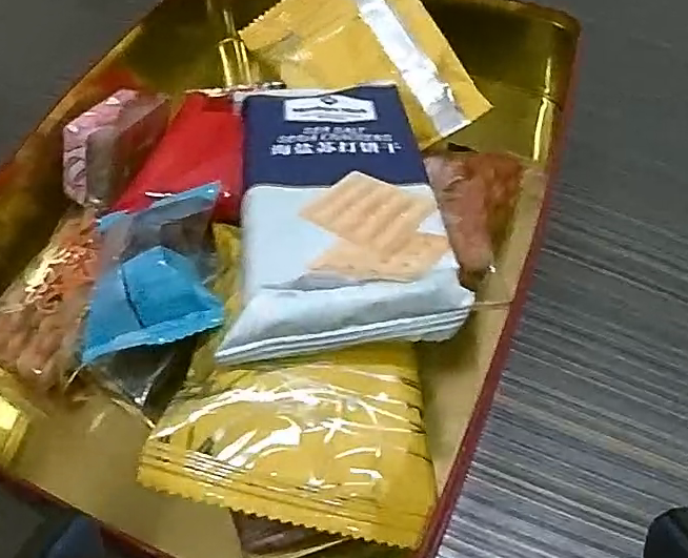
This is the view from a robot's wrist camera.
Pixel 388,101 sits 8.4 inches from the camera.
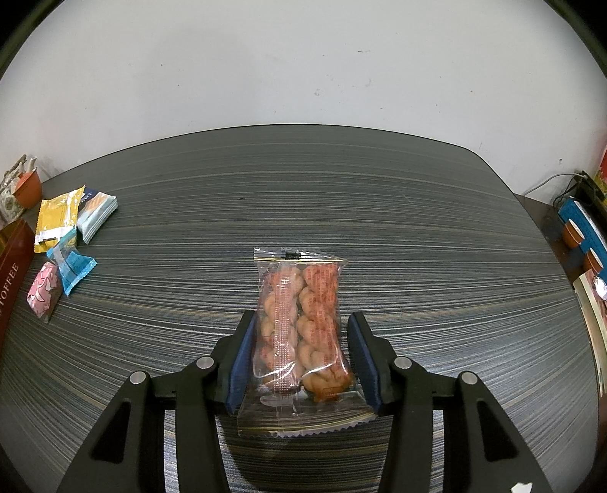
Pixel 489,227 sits 7.7 inches from the camera.
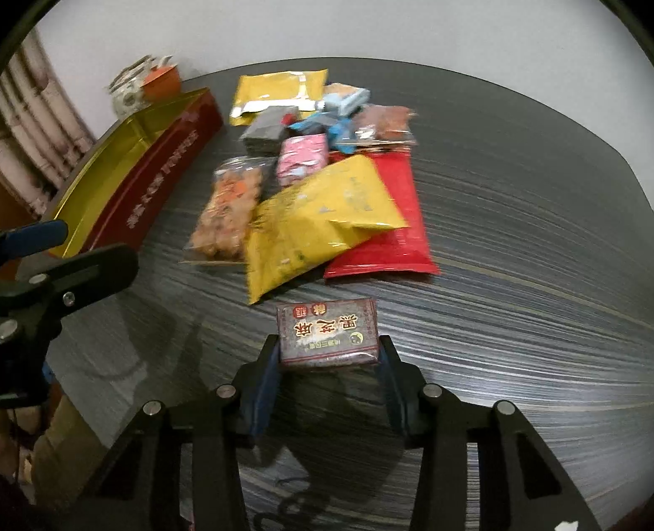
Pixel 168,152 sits 7.4 inches from the camera.
